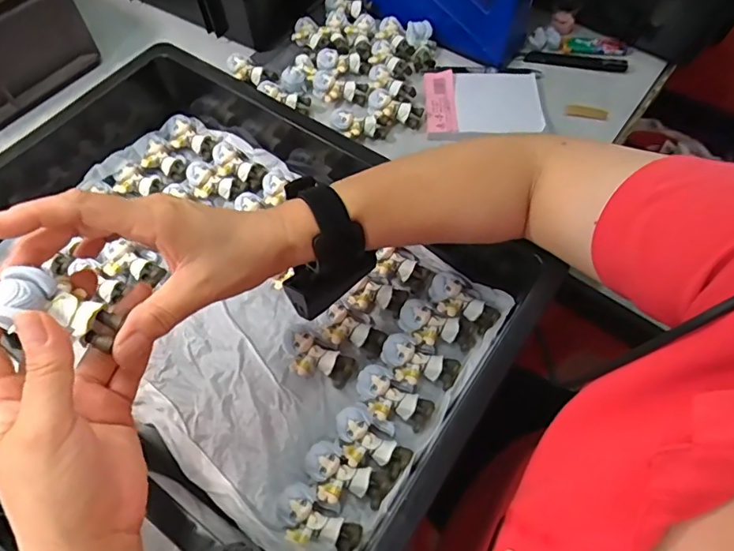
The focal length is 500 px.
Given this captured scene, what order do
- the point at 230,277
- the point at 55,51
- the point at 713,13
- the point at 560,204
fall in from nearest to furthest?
the point at 230,277
the point at 560,204
the point at 713,13
the point at 55,51

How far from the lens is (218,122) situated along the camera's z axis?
0.514 metres

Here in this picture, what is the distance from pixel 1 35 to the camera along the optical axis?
1.584 feet

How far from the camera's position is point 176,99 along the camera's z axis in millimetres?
502

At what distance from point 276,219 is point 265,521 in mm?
214

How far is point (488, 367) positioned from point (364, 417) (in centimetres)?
10.2

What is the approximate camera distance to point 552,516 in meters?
0.268

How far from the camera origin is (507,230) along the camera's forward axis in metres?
0.350

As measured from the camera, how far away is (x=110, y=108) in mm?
508

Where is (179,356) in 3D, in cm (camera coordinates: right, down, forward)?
(-15.6, 6.7, 41.3)

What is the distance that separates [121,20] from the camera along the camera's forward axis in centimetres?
60.2

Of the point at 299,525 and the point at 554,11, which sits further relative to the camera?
the point at 554,11

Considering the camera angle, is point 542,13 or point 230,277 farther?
point 542,13

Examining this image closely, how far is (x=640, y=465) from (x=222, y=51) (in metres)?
0.578

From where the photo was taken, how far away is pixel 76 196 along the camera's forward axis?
24.5 cm

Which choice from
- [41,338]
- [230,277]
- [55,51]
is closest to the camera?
[41,338]

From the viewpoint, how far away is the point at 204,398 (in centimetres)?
39.2

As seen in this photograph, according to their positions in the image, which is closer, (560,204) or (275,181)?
(560,204)

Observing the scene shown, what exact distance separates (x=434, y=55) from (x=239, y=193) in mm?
262

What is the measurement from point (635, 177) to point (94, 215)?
28.8 centimetres

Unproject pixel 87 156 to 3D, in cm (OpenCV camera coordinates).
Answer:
(-27.3, -11.6, 48.5)

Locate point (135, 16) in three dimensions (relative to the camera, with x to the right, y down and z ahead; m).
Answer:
(-0.284, -0.317, 0.610)

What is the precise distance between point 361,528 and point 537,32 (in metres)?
0.490
